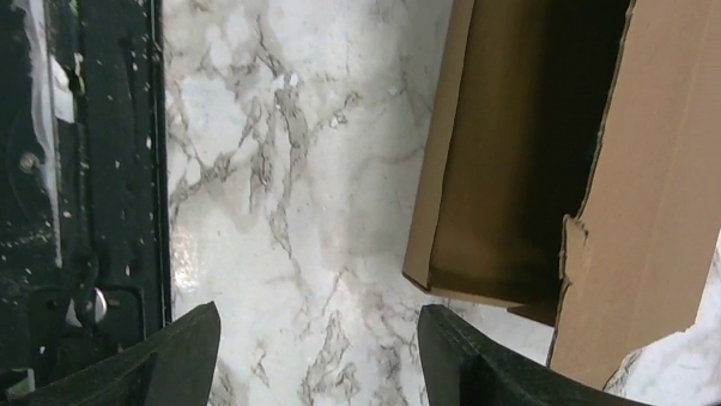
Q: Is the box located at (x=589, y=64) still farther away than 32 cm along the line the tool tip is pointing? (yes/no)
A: No
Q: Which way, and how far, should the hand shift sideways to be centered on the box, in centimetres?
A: Right: 19.0 cm
